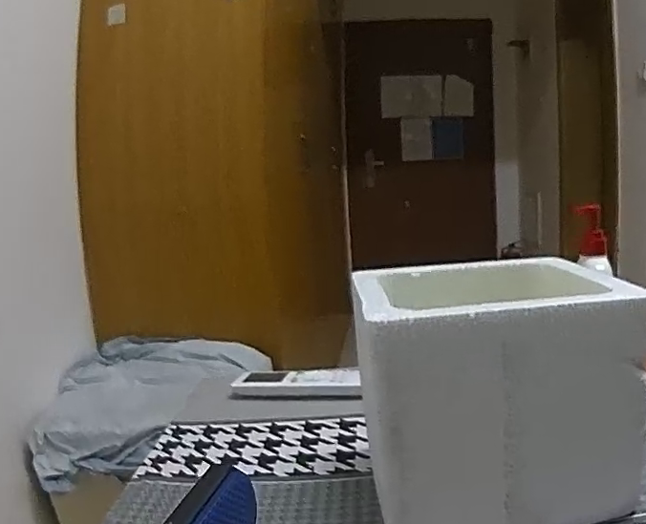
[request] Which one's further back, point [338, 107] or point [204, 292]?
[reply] point [338, 107]
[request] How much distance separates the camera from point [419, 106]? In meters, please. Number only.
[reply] 3.97
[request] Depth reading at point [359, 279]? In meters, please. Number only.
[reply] 0.45
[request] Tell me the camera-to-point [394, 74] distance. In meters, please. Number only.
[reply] 3.96
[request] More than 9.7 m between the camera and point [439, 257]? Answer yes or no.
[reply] no
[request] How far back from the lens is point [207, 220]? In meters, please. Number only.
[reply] 1.63
